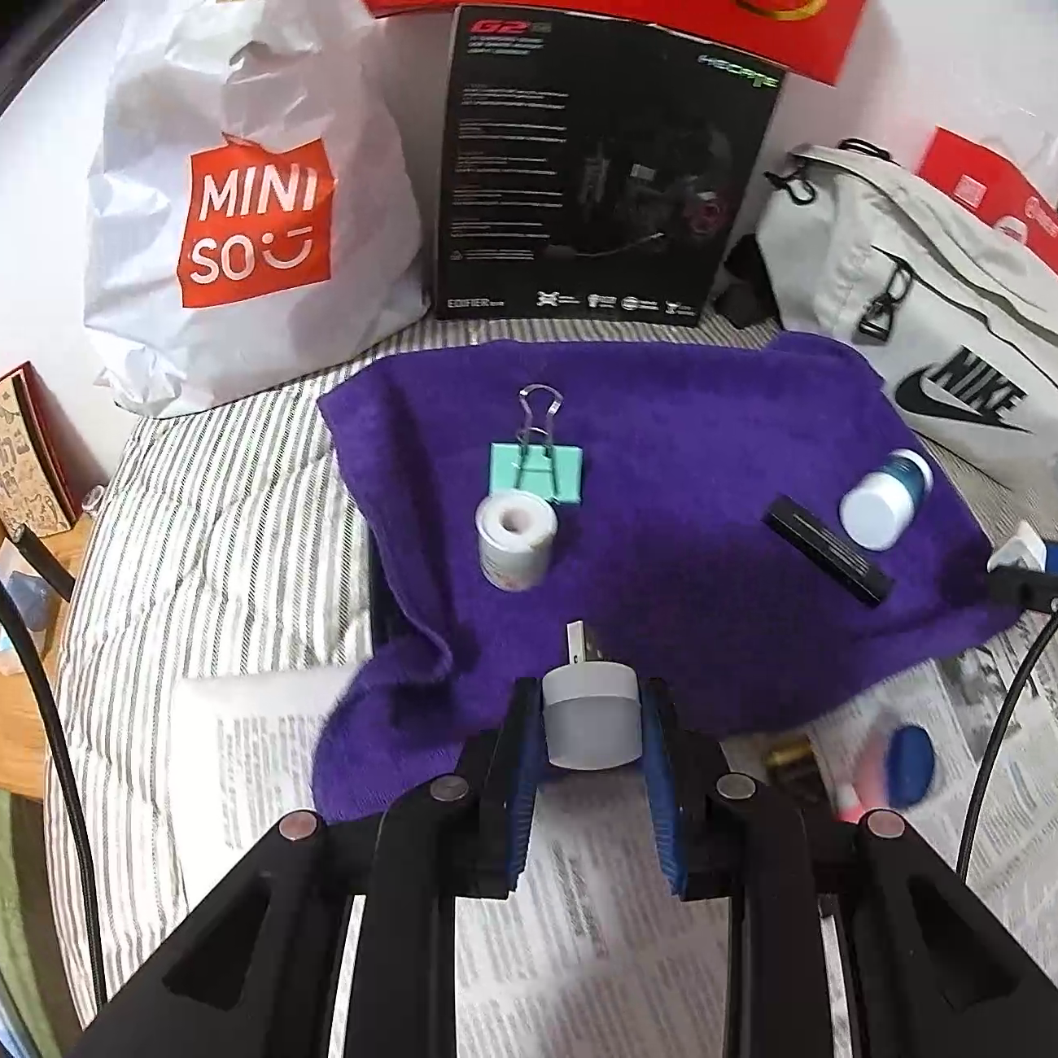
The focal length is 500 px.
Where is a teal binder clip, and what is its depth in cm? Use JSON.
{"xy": [535, 468], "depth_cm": 22.7}
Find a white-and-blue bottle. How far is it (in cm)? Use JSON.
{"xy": [885, 499], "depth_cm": 23.1}
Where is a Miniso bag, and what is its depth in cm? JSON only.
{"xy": [246, 203], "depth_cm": 14.4}
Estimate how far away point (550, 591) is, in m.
0.21
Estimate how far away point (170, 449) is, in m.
0.22
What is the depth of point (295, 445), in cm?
24.0
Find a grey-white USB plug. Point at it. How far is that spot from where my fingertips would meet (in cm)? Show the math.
Where the fingertips would meet: pixel (588, 695), depth ≈ 13.1 cm
Grey-white USB plug: pixel (592, 719), depth ≈ 10.8 cm
Forward = object depth - fingertip depth = 10.8 - 13.1 = -2.3 cm
Right of the fingertips ≈ 0.1 cm
Down from the fingertips ≈ 0.0 cm
Total distance = √(forward² + right² + down²) = √((-2.3)² + 0.1² + 0.0²) = 2.3 cm
